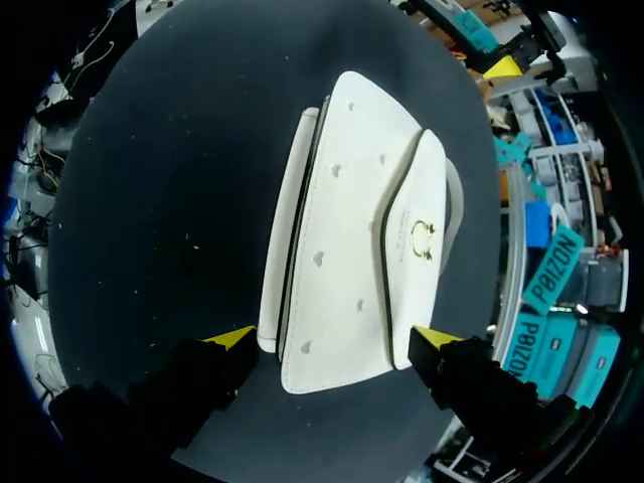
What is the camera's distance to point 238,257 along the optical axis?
5.39 inches

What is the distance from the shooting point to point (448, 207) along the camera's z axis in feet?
0.834

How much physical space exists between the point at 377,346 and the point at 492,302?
1.337 ft

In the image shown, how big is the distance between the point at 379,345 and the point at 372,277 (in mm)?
50

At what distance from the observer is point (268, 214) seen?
14.6 cm

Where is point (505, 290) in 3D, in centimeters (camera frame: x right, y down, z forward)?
(71.8, 16.6, 66.5)

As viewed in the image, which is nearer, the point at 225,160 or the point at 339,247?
the point at 339,247

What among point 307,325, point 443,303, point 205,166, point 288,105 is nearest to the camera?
point 307,325

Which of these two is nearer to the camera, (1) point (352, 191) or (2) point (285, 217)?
(1) point (352, 191)

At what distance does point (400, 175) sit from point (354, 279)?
0.250ft

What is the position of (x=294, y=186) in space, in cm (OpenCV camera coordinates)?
(-2.9, -4.8, 15.4)

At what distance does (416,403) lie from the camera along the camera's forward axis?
0.252 metres

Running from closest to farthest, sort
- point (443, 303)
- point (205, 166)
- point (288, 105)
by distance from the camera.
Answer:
point (205, 166)
point (288, 105)
point (443, 303)

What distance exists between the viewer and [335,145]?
0.106m

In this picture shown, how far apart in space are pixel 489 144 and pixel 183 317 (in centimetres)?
62.9

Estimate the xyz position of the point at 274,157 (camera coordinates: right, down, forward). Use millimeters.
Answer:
(-45, -70, 146)

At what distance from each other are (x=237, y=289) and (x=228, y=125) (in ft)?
0.401

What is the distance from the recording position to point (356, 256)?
114mm

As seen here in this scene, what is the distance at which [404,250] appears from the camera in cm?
12.8

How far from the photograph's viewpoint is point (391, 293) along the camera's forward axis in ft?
0.412

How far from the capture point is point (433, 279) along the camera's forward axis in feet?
0.506

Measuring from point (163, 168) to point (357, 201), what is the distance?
0.136 m

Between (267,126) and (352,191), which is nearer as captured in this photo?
(352,191)
